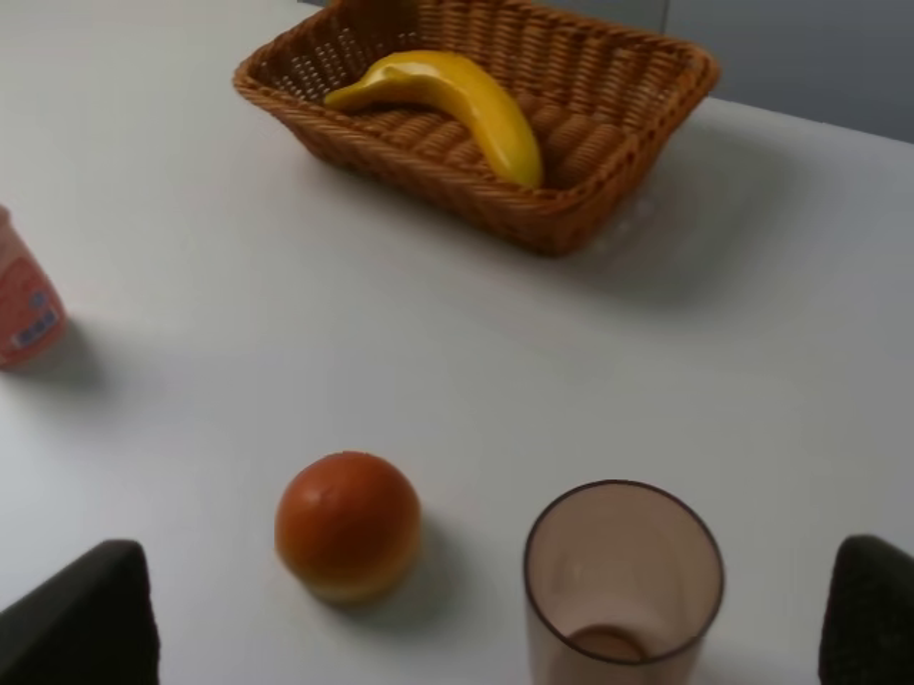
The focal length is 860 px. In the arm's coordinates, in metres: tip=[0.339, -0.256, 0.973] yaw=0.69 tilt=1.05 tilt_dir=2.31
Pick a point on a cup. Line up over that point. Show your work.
Cup: at (624, 585)
Where the gripper would land: below the image
Offset right in the image ≈ 0.043 m
Offset up in the image ≈ 0.091 m
Image right, in the arm's axes = (cos(yaw), sin(yaw)) = (cos(0.69), sin(0.69)) = (0.771, 0.637)
Image up, in the arm's axes = (-sin(yaw), cos(yaw)) = (-0.637, 0.771)
Move = offset right * image right + offset up * image up = 0.043 * (0.771, 0.637) + 0.091 * (-0.637, 0.771) = (-0.025, 0.098) m
New position = tip + move = (0.339, -0.256) + (-0.025, 0.098) = (0.314, -0.158) m
Length of the move = sqrt((-0.025)^2 + 0.098^2) = 0.101 m
Lined up to begin with (within 0.02 m)? 0.101 >= 0.02, so no
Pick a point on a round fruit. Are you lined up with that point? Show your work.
Round fruit: at (350, 524)
Where the gripper would land: below the image
Offset right in the image ≈ -0.069 m
Offset up in the image ≈ 0.117 m
Image right, in the arm's axes = (cos(yaw), sin(yaw)) = (cos(0.69), sin(0.69)) = (0.771, 0.637)
Image up, in the arm's axes = (-sin(yaw), cos(yaw)) = (-0.637, 0.771)
Move = offset right * image right + offset up * image up = -0.069 * (0.771, 0.637) + 0.117 * (-0.637, 0.771) = (-0.128, 0.046) m
New position = tip + move = (0.339, -0.256) + (-0.128, 0.046) = (0.211, -0.210) m
Length of the move = sqrt((-0.128)^2 + 0.046^2) = 0.136 m
Lined up (within 0.02 m)? 0.136 >= 0.02, so no
